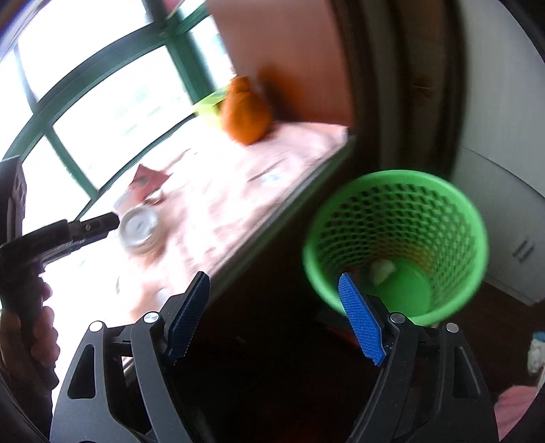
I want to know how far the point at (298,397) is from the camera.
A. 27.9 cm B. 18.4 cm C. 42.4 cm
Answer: C
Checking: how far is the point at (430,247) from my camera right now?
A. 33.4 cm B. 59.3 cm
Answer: A
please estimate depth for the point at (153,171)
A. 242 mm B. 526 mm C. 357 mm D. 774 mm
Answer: C
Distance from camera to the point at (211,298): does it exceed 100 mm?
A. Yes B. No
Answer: A
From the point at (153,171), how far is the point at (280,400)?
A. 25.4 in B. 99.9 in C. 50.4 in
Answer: A
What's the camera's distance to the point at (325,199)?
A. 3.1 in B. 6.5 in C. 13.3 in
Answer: C
